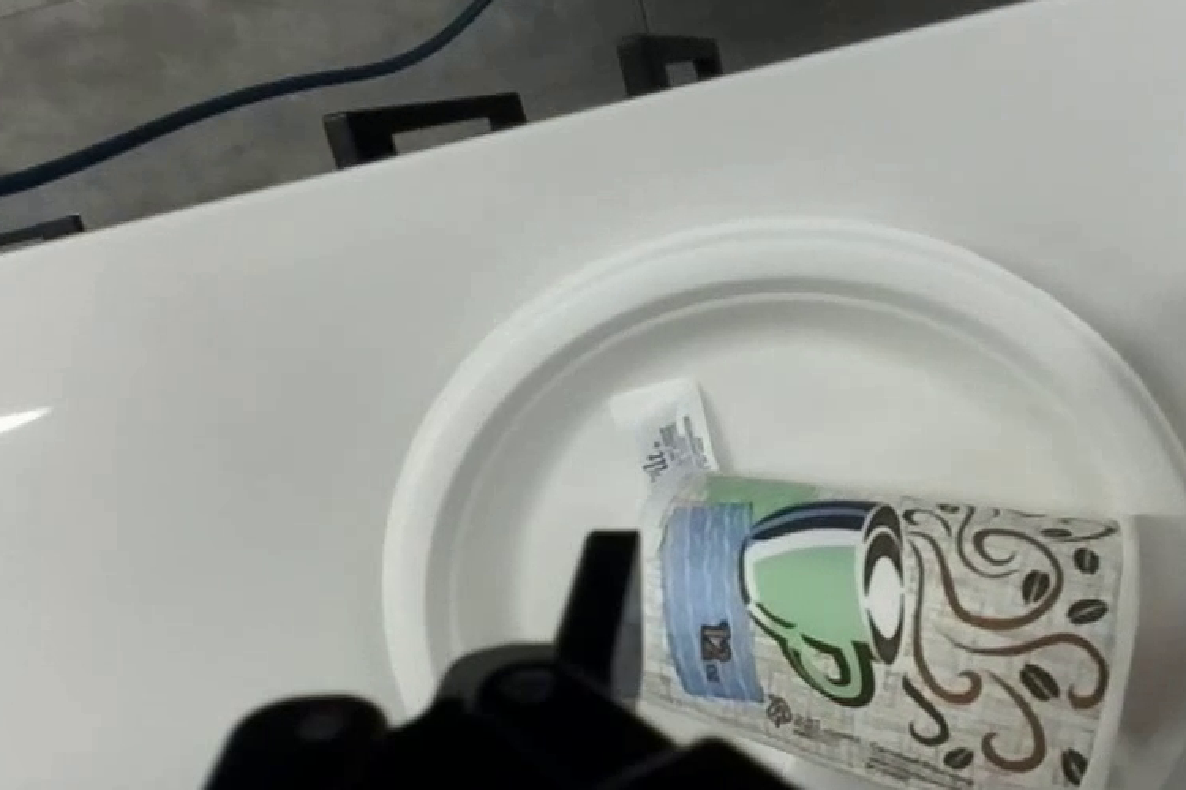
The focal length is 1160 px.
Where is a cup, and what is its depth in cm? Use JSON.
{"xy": [888, 631], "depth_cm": 25.3}
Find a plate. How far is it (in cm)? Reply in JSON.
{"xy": [894, 370], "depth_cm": 30.6}
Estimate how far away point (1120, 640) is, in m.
0.242
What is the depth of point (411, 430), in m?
0.328
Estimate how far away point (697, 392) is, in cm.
31.2
